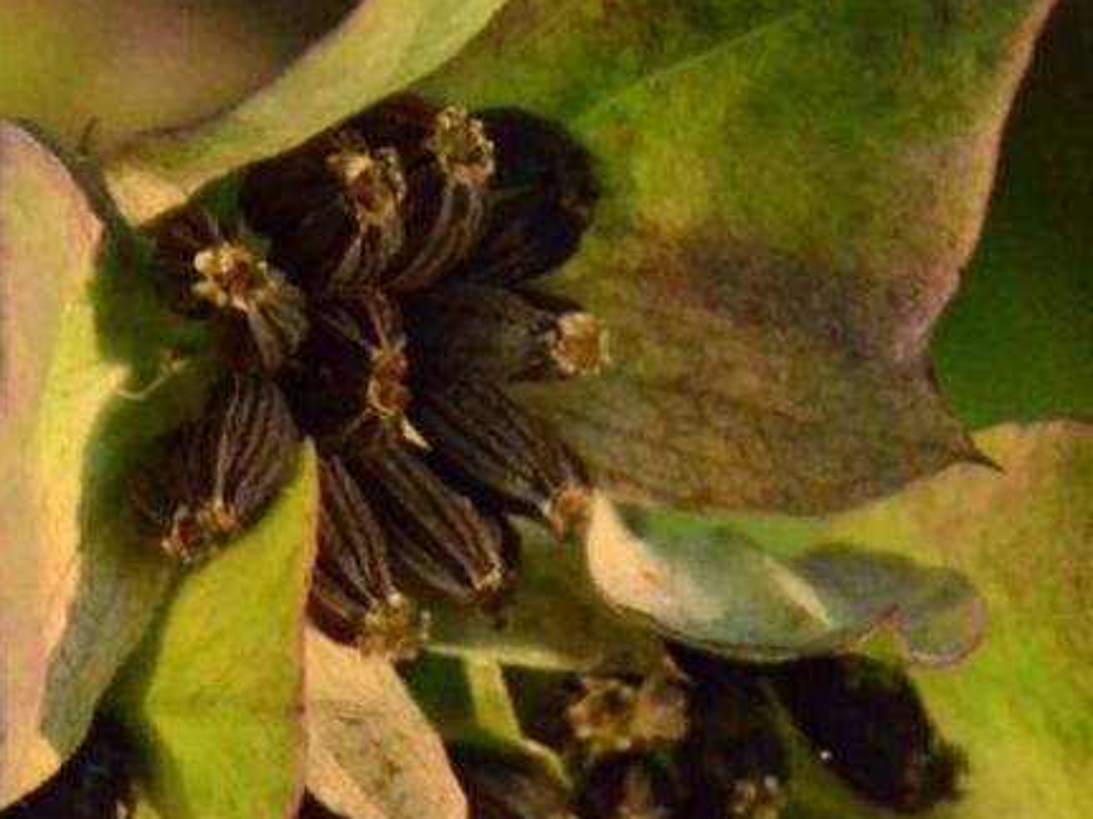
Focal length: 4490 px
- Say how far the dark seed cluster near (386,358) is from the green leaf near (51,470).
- 0.7 cm
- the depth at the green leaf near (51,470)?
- 7.9 cm
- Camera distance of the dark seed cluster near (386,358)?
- 8.2 cm
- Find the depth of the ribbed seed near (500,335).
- 8.5 cm
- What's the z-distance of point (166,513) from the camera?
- 8.1 cm
